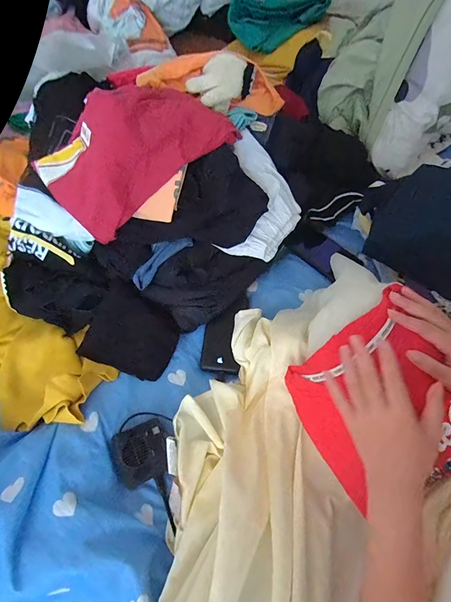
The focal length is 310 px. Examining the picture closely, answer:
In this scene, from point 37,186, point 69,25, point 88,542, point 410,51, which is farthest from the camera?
point 69,25

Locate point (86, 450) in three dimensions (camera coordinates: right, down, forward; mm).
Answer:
(-205, 220, 462)

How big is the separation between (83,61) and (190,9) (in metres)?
0.555

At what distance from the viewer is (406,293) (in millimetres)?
409

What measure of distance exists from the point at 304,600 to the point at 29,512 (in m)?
0.349

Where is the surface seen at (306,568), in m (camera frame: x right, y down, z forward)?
(0.092, 0.302, 0.355)

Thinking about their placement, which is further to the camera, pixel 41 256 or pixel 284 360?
pixel 41 256

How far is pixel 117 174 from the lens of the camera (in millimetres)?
521

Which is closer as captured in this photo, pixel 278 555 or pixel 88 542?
pixel 278 555

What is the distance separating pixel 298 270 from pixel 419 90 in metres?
0.443

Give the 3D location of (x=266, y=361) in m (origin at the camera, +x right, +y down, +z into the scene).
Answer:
(0.069, 0.100, 0.522)

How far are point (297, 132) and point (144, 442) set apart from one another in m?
0.684

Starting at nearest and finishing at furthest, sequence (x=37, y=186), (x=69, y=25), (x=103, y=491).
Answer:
(x=103, y=491) → (x=37, y=186) → (x=69, y=25)

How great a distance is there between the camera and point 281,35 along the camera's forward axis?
3.052ft

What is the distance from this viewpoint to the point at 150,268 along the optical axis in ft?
1.859

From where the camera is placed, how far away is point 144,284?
0.573m

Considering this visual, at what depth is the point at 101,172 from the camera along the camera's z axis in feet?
1.716

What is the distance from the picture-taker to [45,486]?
429 millimetres

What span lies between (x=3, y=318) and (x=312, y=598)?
25.51 inches

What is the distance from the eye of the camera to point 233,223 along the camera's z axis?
0.553 metres

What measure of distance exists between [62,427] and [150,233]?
351 mm

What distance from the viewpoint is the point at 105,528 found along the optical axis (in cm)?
40.9

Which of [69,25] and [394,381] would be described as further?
[69,25]
